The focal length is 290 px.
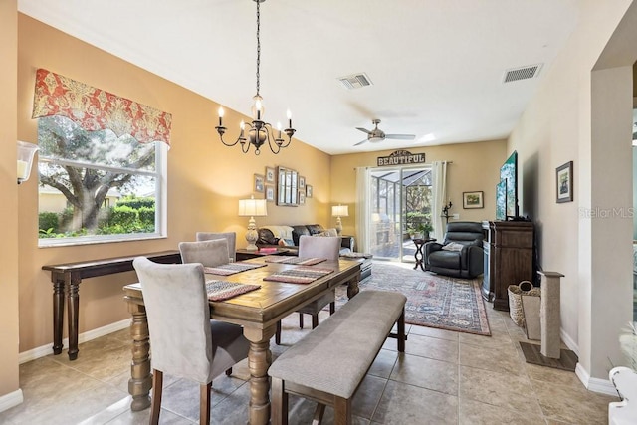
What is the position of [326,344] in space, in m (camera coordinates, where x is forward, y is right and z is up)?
(1.53, 0.04, -0.69)

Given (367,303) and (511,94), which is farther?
(511,94)

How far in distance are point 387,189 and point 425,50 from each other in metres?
4.84

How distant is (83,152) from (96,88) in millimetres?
628

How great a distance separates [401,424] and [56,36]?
3.95m

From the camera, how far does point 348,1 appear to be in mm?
2242

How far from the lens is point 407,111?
182 inches

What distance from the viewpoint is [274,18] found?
242cm

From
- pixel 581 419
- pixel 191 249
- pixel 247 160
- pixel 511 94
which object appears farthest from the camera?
pixel 247 160

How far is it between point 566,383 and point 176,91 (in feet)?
15.3

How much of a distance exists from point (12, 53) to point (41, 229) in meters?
1.40

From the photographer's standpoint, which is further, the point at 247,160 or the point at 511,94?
the point at 247,160

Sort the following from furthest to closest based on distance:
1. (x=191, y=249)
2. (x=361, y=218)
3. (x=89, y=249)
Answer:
(x=361, y=218)
(x=89, y=249)
(x=191, y=249)

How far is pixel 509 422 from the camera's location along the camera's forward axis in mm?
1644

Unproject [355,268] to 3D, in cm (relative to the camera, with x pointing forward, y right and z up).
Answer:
(249, 32, -47)

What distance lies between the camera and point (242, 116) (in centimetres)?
475

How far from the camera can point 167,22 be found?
98.0 inches

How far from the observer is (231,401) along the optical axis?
6.00 ft

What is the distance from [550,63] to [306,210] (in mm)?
4856

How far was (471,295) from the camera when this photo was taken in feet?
13.6

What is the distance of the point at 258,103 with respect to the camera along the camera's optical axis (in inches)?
90.1

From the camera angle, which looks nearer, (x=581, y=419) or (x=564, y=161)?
(x=581, y=419)

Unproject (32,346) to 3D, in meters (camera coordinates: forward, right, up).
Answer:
(2.39, -2.34, -1.10)
